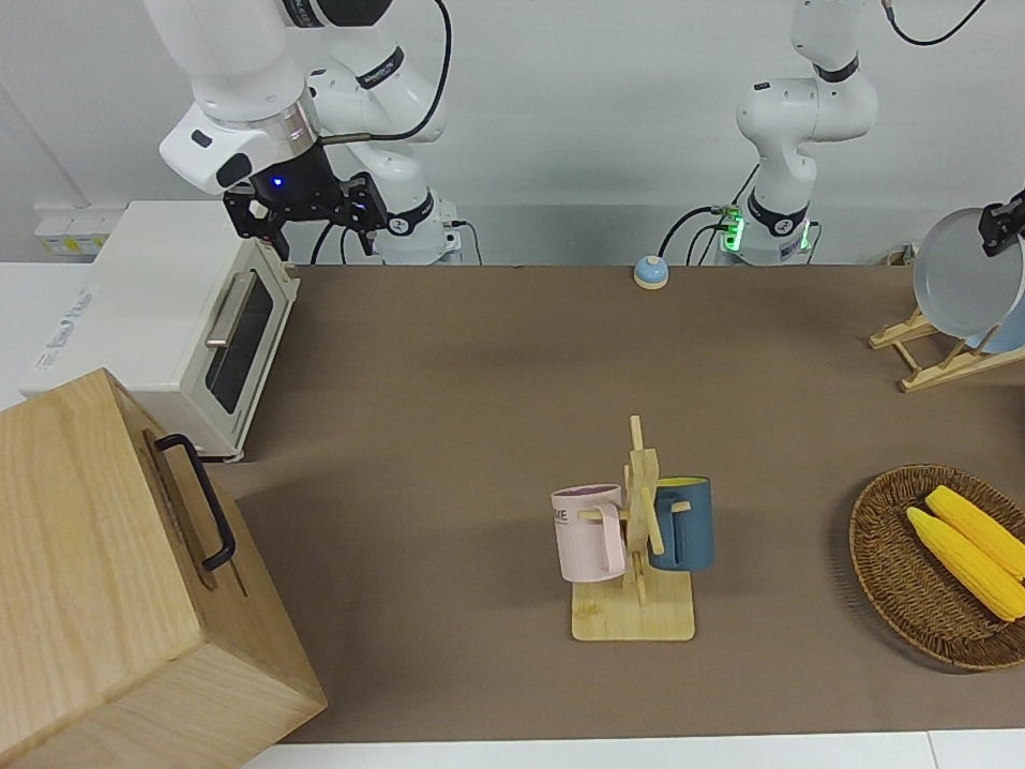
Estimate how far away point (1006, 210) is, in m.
0.83
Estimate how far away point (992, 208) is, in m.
0.84
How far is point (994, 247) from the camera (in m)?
0.91
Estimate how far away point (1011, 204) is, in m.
0.83
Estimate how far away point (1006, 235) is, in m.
0.88
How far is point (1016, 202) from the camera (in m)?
0.83
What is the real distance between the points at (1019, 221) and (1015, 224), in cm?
0.7
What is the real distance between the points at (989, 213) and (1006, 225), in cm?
5.0
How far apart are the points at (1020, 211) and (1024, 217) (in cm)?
2.3
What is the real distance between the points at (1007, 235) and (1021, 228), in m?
0.02
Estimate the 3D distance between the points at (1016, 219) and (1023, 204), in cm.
2.8
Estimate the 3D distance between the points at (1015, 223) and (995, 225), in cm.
3.6
